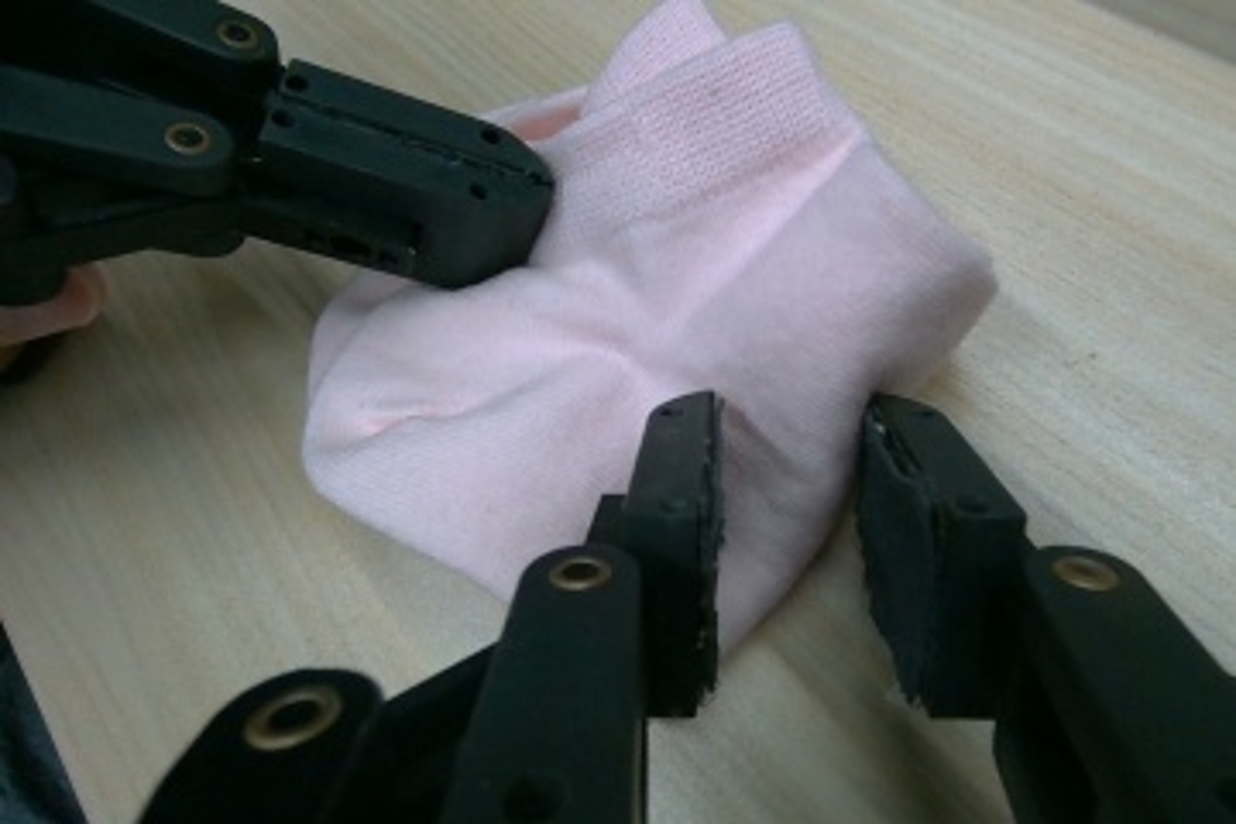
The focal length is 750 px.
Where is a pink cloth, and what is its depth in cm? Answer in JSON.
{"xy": [750, 272], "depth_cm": 9.6}
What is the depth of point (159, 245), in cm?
10.1
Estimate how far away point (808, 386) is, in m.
0.091
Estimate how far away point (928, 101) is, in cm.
13.8
